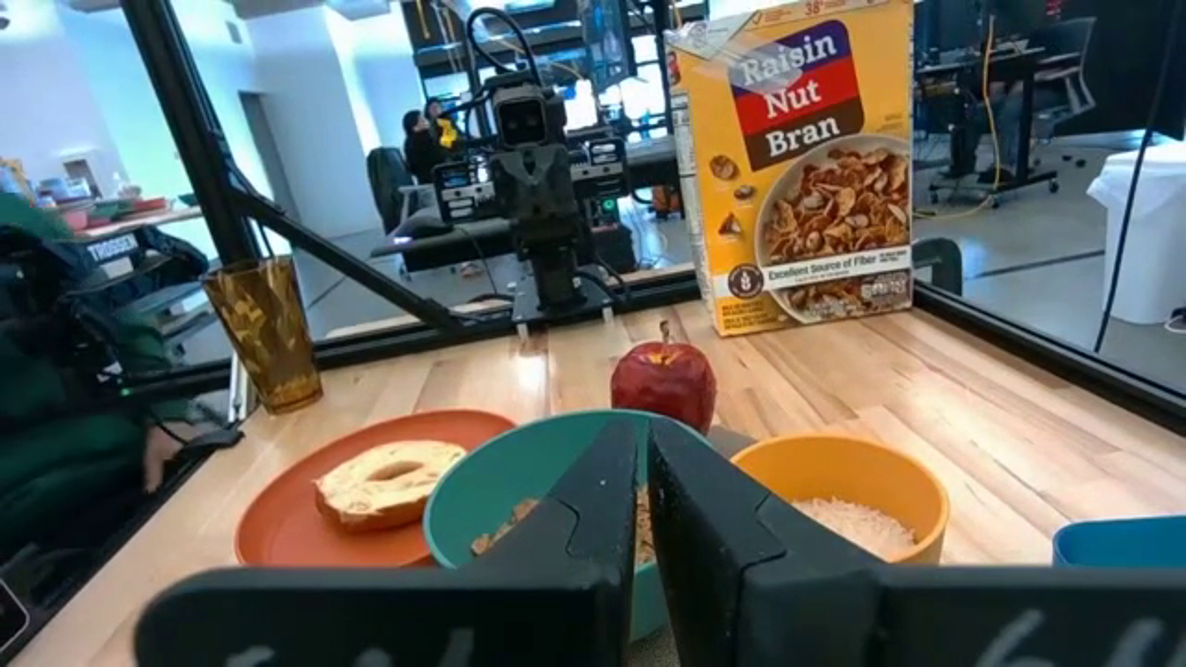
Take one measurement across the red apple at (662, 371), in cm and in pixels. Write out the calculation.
Real size ≈ 6.7 cm
Edge pixels: (621, 359), (717, 387)
Apparent size = √((717 - 621)² + (387 - 359)²) = 100 px
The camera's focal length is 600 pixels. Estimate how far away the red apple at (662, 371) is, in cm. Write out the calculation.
Distance = focal length · real size / apparent size = 600 · 6.7 / 100 = 40.2 cm
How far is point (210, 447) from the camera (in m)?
0.581
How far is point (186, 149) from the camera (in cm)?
63.6
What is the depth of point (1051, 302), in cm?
255.0
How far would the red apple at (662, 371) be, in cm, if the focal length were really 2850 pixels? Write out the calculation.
Distance = focal length · real size / apparent size = 2850 · 6.7 / 100 = 190.9 cm
